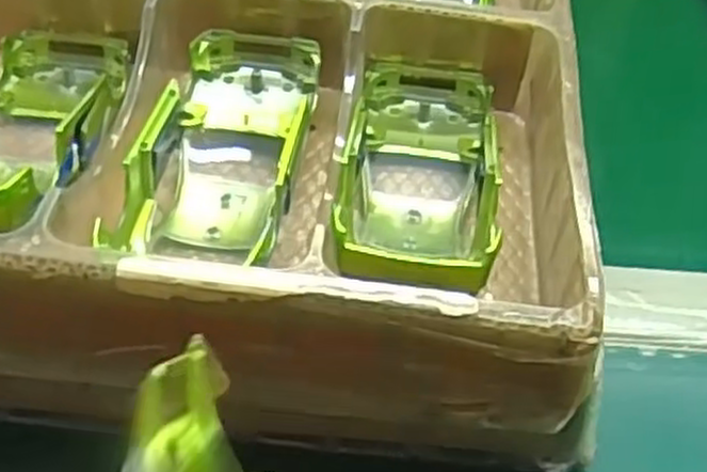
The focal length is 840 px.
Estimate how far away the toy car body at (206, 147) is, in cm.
31.7
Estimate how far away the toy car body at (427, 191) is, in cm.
32.1
